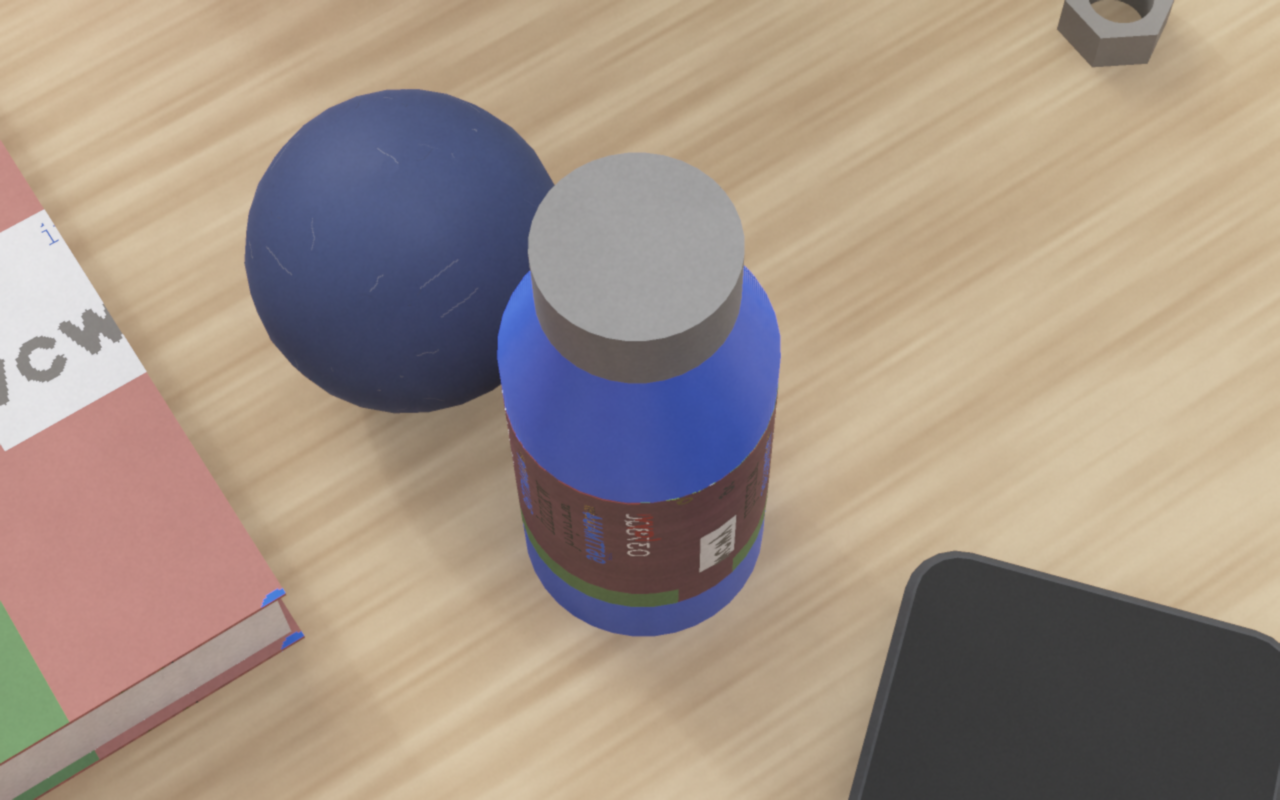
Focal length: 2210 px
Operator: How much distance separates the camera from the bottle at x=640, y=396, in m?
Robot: 0.313 m
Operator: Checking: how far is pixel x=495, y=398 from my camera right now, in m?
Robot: 0.407 m
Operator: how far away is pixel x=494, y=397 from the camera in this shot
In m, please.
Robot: 0.407 m
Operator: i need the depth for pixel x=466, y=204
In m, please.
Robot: 0.363 m
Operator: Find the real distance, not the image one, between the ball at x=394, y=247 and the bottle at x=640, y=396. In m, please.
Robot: 0.066 m
